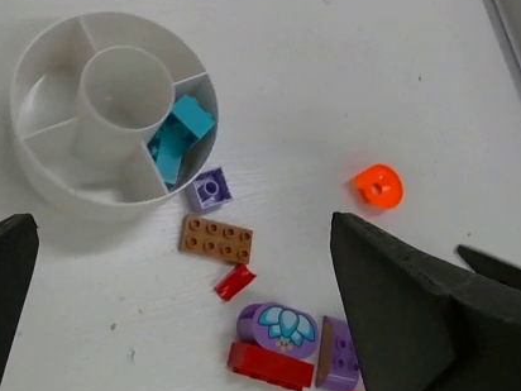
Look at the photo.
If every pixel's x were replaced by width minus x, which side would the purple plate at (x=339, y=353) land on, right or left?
Left.
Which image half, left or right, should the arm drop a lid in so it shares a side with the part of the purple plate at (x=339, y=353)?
Right.
